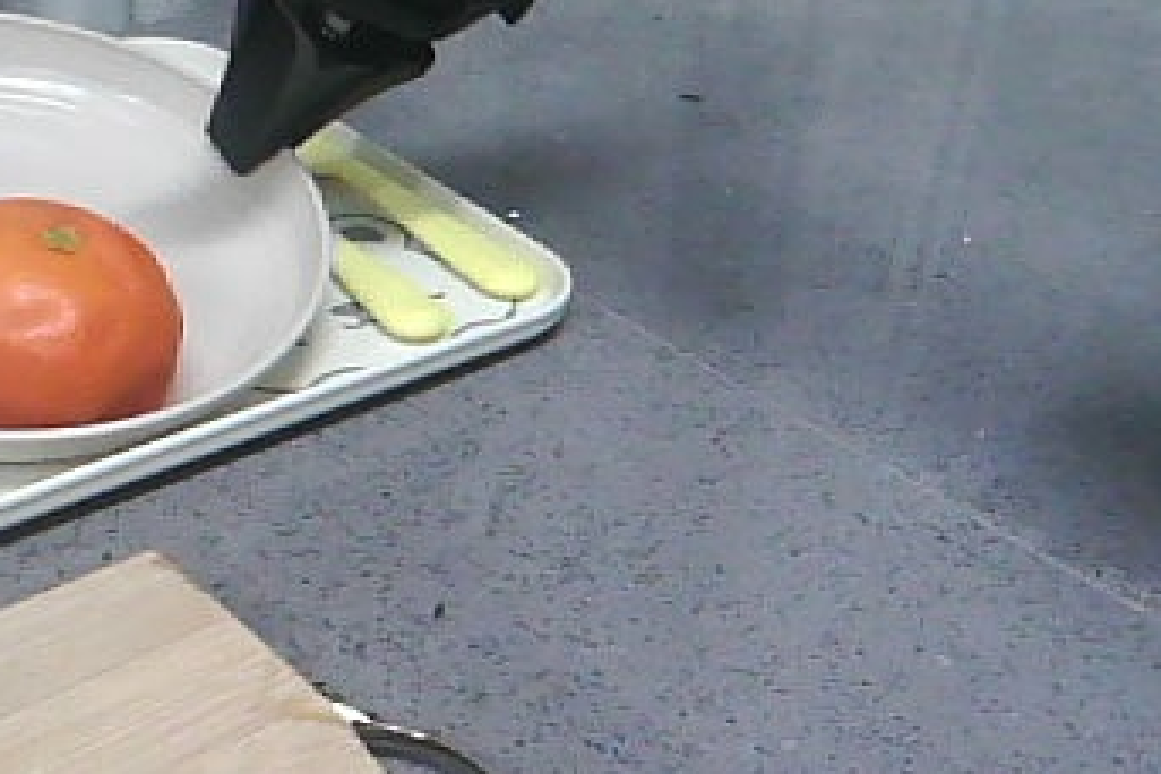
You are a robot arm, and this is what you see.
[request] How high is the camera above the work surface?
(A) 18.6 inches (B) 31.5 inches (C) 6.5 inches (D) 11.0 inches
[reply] (D) 11.0 inches
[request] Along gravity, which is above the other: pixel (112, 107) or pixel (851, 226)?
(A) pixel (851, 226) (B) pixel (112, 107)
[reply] (B) pixel (112, 107)
